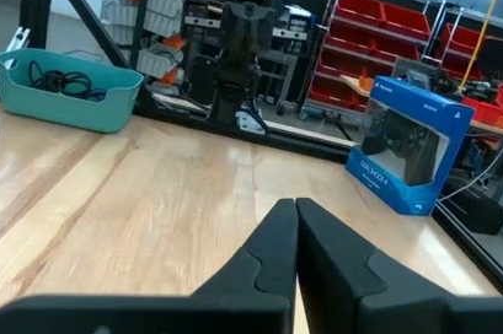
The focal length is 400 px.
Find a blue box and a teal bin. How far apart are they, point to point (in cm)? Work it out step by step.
Blue box: pixel (415, 127), depth ≈ 59.5 cm
Teal bin: pixel (100, 117), depth ≈ 57.9 cm
Gap in the image plane ≈ 46.5 cm
Depth gap = 59.5 - 57.9 = 1.6 cm
Distance = √(gap in the image plane² + depth gap²) = √(46.5² + 1.6²) = 46.5 cm
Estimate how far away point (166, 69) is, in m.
2.71
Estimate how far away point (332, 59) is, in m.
4.03
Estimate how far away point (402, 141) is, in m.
0.62
